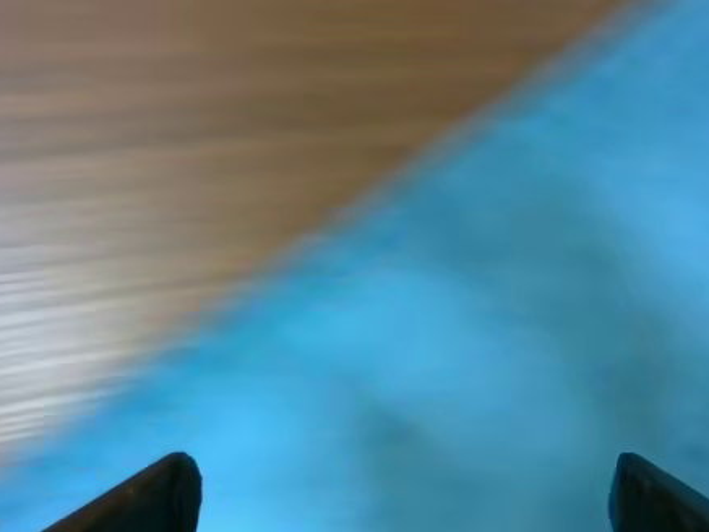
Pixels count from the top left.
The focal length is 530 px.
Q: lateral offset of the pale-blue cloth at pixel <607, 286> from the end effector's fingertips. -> 7.7 centimetres to the right
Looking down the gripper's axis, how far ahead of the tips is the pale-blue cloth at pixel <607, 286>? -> 11.2 centimetres
